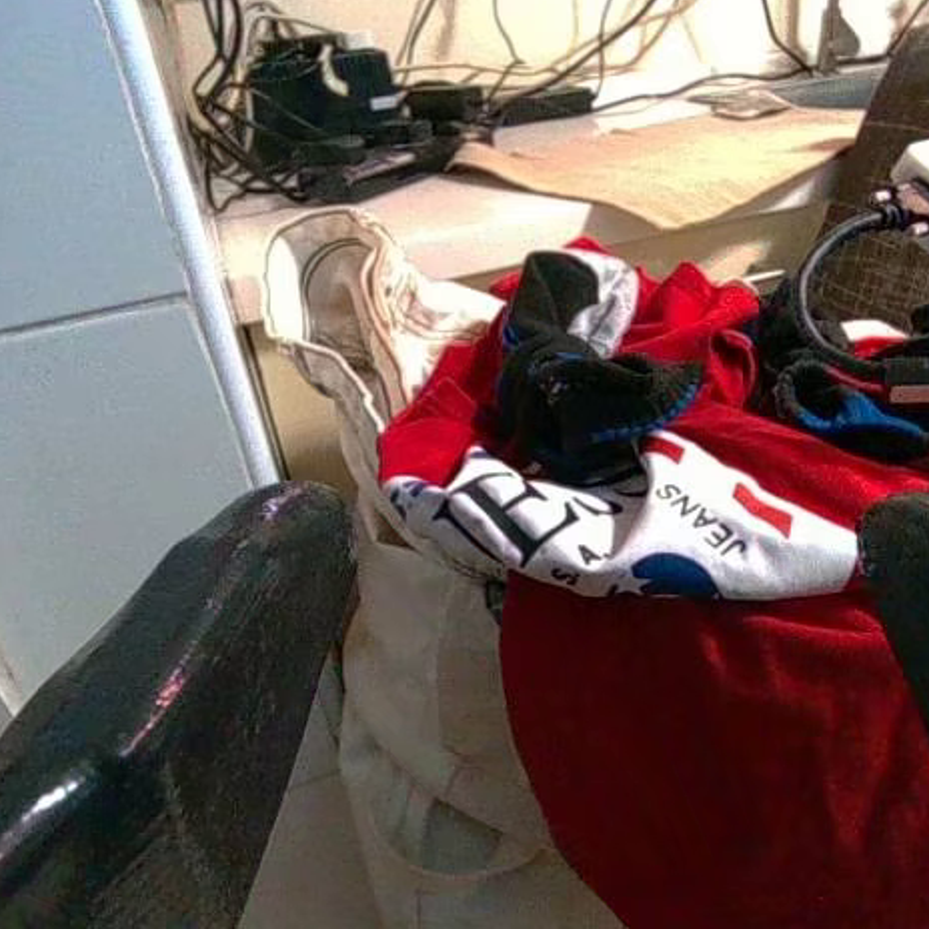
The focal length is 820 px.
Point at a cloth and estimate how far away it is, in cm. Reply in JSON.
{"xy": [731, 767], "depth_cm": 26.0}
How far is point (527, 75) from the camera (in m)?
1.072
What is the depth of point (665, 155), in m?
0.738
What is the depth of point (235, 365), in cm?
34.4
